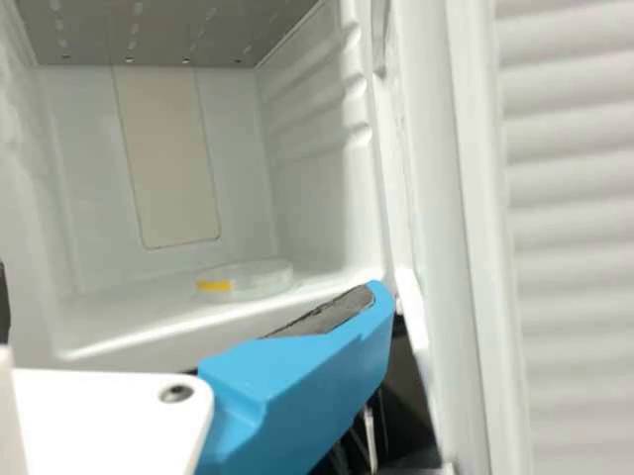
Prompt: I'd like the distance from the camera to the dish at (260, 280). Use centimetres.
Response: 37

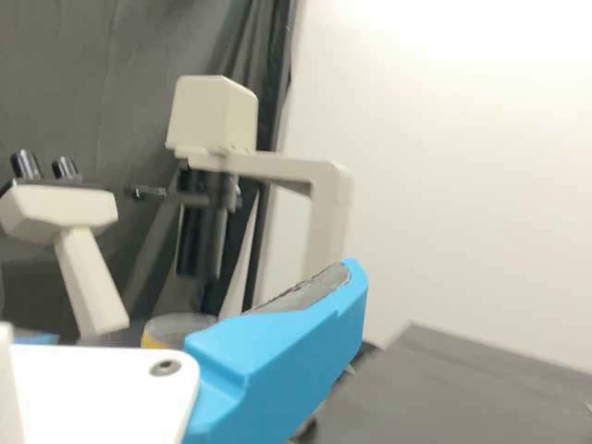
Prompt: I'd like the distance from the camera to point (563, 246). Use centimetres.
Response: 78

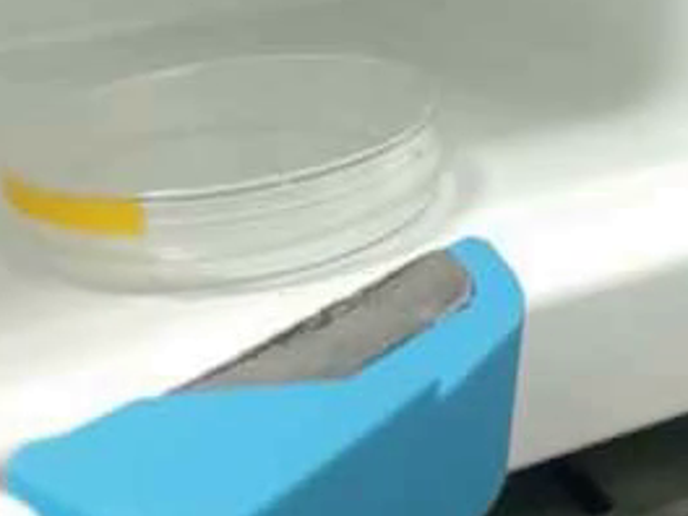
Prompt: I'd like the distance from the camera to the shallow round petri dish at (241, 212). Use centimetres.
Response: 20

